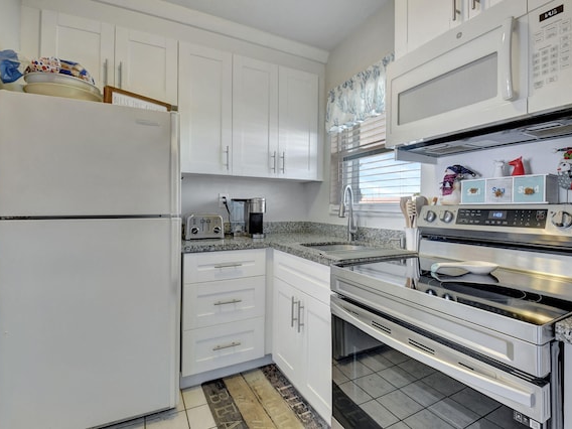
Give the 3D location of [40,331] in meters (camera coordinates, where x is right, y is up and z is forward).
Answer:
(-1.10, -0.52, 1.37)

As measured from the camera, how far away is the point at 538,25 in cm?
89

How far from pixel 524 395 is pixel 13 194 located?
6.23 feet

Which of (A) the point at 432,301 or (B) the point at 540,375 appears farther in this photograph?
(A) the point at 432,301

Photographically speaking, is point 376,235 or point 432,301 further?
point 376,235

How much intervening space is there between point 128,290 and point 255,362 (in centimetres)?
100

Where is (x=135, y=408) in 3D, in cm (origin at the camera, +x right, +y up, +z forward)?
(-76, -98, 153)

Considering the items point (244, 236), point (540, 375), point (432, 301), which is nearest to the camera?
point (540, 375)

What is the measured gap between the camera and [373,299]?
1079mm

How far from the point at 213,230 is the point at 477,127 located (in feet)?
5.66

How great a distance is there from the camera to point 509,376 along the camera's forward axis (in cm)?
68

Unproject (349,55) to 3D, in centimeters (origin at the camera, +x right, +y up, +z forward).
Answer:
(51, 125, 234)

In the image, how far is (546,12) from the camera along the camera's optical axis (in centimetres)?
87

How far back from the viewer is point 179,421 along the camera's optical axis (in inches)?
61.8

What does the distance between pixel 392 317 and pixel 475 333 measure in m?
0.29

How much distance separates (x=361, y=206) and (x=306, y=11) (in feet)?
4.66

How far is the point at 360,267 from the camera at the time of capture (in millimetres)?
1287

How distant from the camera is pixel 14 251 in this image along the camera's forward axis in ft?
4.38

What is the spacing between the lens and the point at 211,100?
2.19m

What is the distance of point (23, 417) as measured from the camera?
1358 mm

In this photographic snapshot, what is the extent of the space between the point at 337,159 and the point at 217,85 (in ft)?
3.60

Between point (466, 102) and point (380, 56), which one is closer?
point (466, 102)

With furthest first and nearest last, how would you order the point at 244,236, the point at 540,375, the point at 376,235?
the point at 244,236
the point at 376,235
the point at 540,375
